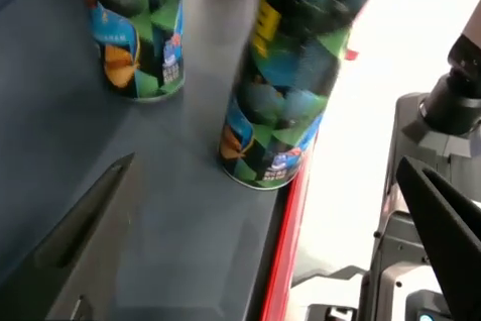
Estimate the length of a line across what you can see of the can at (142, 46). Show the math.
Actual size ~ 5.8 cm
Opposite edges: (97, 48), (180, 46)
Size in pixels = sqrt((180 - 97)**2 + (48 - 46)**2) = 83 px
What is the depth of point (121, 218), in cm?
10.3
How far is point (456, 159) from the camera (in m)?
0.509
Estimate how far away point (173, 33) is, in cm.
23.2
